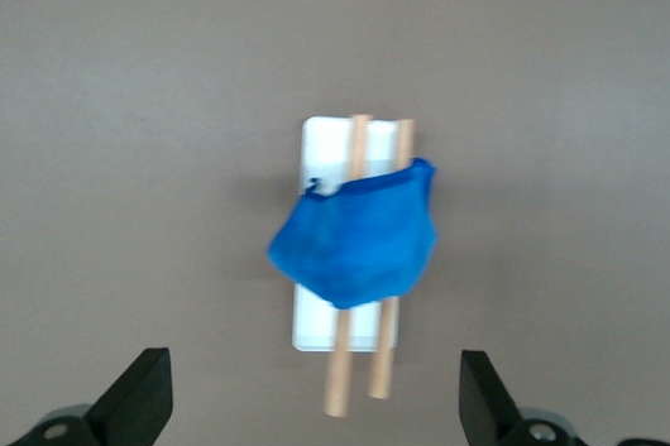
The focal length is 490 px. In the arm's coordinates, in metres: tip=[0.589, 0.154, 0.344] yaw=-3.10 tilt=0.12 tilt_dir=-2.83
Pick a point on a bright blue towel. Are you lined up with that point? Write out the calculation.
Bright blue towel: at (358, 243)
Where the gripper would land: (301, 255)
Error right in the picture ≈ 0.044 m
Error up in the picture ≈ 0.013 m
Picture right, in the arm's axes = (cos(yaw), sin(yaw)) = (cos(-3.10), sin(-3.10)) = (-0.999, -0.042)
Picture up, in the arm's axes = (-sin(yaw), cos(yaw)) = (0.042, -0.999)
Move = error right × picture right + error up × picture up = 0.044 × (-0.999, -0.042) + 0.013 × (0.042, -0.999) = (-0.043, -0.015) m
New position = tip + move = (0.589, 0.154) + (-0.043, -0.015) = (0.546, 0.139) m
Distance to move = √((-0.043)² + (-0.015)²) = 0.046 m
Lined up (within 0.02 m)? 0.046 ≥ 0.02, so no
